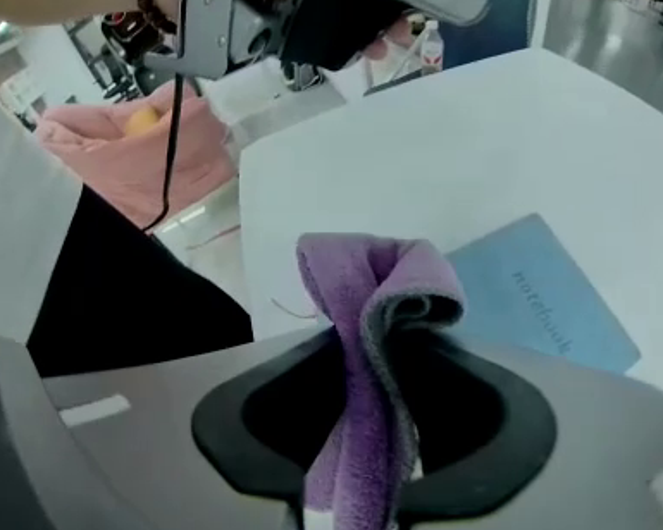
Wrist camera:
| the blue notebook @ 545,296 range from camera | 0.162 m |
| camera distance the surface at 257,74 minus the surface at 519,52 | 1.756 m |
| the surface at 462,102 depth value | 0.287 m |
| the surface at 286,202 depth (from camera) | 0.298 m |
